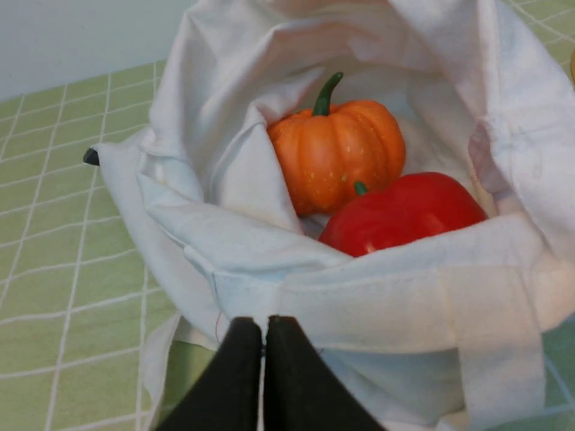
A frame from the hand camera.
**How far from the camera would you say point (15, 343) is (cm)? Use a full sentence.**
Relative to the camera, point (15, 343) sits at a depth of 30.3 cm.

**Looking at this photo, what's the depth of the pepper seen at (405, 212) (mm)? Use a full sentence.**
The z-distance from the camera to the pepper seen at (405, 212) is 233 mm.

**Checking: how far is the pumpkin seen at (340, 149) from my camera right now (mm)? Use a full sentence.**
The pumpkin seen at (340, 149) appears at a camera distance of 280 mm.

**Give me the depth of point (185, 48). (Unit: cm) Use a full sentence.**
Point (185, 48) appears at a camera distance of 28.2 cm.

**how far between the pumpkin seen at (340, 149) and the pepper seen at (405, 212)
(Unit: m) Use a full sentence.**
The 3D distance between the pumpkin seen at (340, 149) and the pepper seen at (405, 212) comes to 0.062 m.

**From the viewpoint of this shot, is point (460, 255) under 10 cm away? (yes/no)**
No.

